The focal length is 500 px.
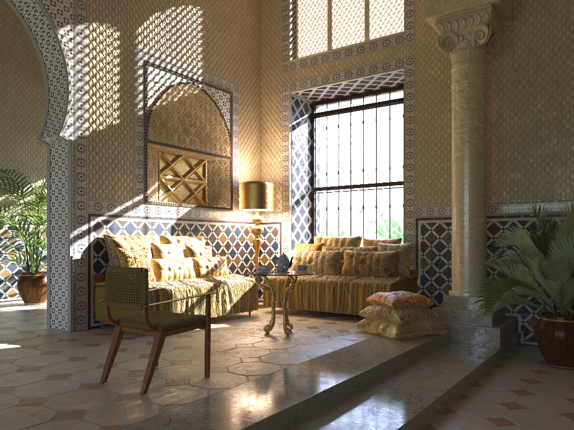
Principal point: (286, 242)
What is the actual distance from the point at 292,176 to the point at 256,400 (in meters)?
7.79

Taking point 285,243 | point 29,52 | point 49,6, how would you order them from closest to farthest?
1. point 49,6
2. point 285,243
3. point 29,52

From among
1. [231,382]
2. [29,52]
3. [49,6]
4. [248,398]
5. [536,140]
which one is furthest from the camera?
[29,52]

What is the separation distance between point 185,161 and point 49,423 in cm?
723

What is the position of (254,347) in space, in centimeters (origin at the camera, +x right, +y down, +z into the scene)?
(-44, 145, 683)

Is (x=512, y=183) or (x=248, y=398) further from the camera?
(x=512, y=183)

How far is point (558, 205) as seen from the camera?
8.44 m

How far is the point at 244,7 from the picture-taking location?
11.6 m

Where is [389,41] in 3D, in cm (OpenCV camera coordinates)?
(210, -414, 1021)

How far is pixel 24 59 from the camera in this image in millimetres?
12469

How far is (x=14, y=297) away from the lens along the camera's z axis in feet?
40.2

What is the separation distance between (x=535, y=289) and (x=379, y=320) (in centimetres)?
230

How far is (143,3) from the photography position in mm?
9239

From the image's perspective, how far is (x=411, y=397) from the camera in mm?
5254

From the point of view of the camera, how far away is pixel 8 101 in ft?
39.9

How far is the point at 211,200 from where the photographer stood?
11012 mm

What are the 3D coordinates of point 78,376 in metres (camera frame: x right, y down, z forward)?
(-2.25, 1.45, 5.37)

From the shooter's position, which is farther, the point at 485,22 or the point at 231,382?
the point at 485,22

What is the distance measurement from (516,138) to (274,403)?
271 inches

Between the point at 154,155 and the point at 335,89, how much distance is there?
446 centimetres

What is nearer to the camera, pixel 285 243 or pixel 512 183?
pixel 512 183

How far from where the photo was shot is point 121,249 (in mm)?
8099

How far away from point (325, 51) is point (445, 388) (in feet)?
26.5
